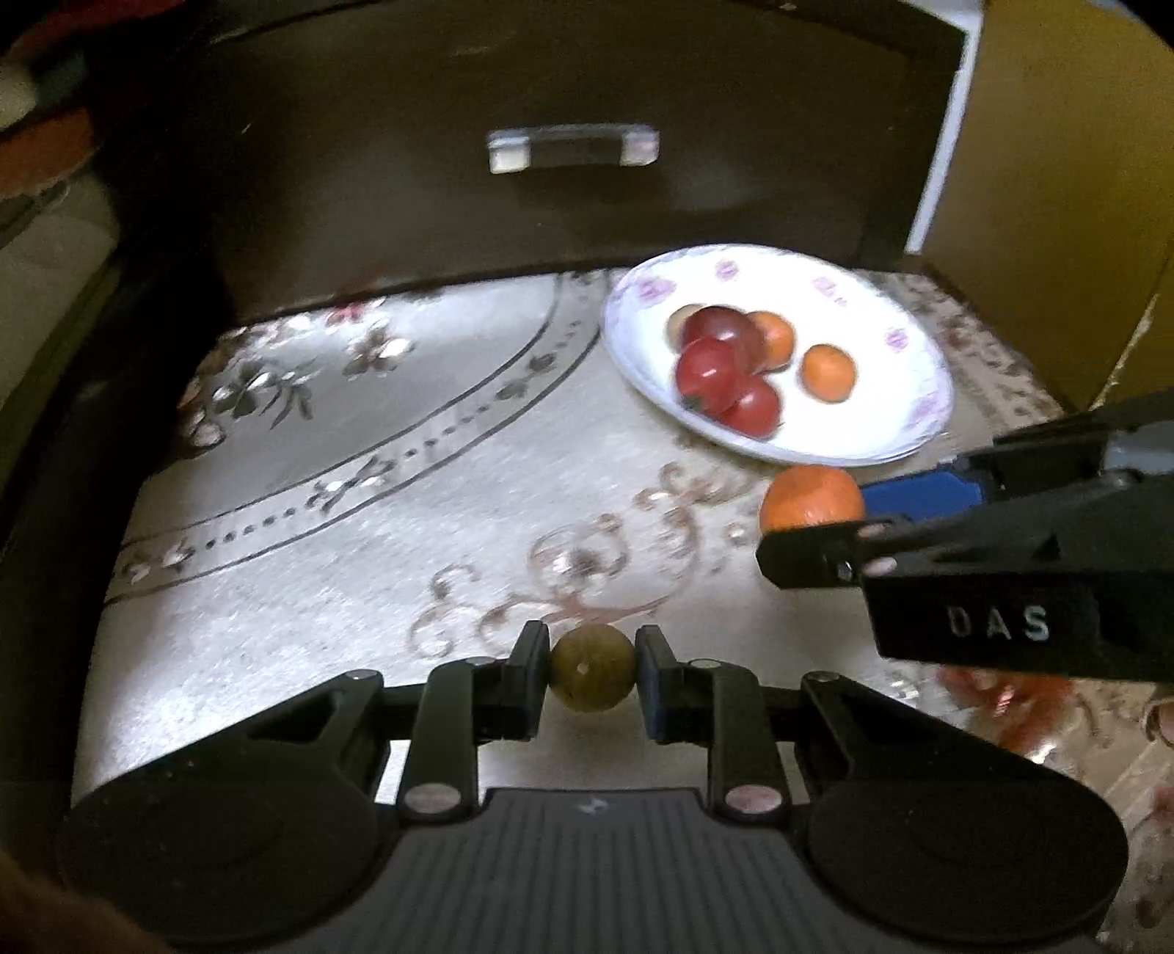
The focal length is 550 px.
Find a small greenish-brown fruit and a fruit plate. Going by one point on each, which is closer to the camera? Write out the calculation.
Small greenish-brown fruit: pixel (593, 660), depth ≈ 13.2 cm
Fruit plate: pixel (902, 398), depth ≈ 24.5 cm
Comparison: 13.2 < 24.5
Closer to the camera: small greenish-brown fruit
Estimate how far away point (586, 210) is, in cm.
29.2
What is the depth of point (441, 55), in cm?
19.8
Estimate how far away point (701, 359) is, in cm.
20.1
